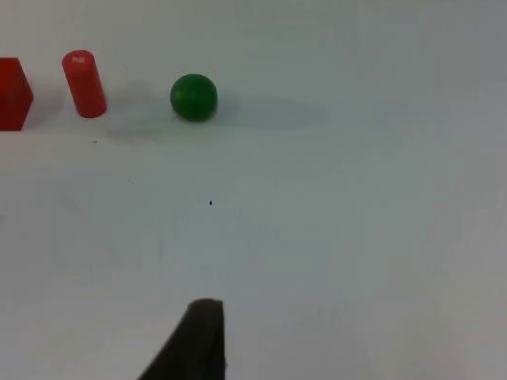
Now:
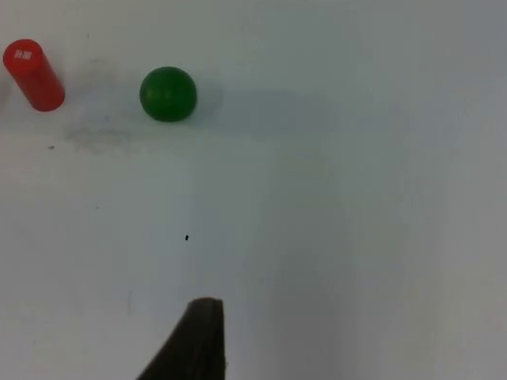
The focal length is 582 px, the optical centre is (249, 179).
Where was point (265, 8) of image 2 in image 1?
[271, 46]
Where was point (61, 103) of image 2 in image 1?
[104, 112]
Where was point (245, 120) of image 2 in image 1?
[258, 120]
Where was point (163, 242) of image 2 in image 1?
[190, 207]
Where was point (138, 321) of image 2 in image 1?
[169, 266]
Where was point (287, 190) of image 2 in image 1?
[296, 167]
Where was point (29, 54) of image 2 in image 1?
[83, 59]
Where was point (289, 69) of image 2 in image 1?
[294, 85]
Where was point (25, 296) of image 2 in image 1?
[69, 250]
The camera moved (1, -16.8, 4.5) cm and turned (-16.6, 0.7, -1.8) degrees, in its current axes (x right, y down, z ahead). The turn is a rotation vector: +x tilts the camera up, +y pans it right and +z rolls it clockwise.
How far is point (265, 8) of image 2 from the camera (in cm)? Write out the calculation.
Match in image 1: (271, 46)
Lens distortion: small
Without the rotation = (271, 46) rotated by (16.6, -0.7, 1.8) degrees = (274, -149)
Disparity in y = -149 - 8 = -157 px
Pixels from centre = -149 - 179 = -328 px
Depth = (focal length · move down - pixels from centre · move ahead) / disparity = (582 · (-16.8) - (-328) · 4.5) / (-157) = (-9777.6 - (-1476)) / (-157) = -8301.6 / (-157) = 52.9 cm
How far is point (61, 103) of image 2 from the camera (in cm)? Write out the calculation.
Match in image 1: (104, 112)
Lens distortion: small
Without the rotation = (104, 112) rotated by (16.6, -0.7, 1.8) degrees = (89, -76)
Disparity in y = -76 - 103 = -179 px
Pixels from centre = -76 - 179 = -255 px
Depth = (focal length · move down - pixels from centre · move ahead) / disparity = (582 · (-16.8) - (-255) · 4.5) / (-179) = (-9777.6 - (-1147.5)) / (-179) = -8630.1 / (-179) = 48.2 cm
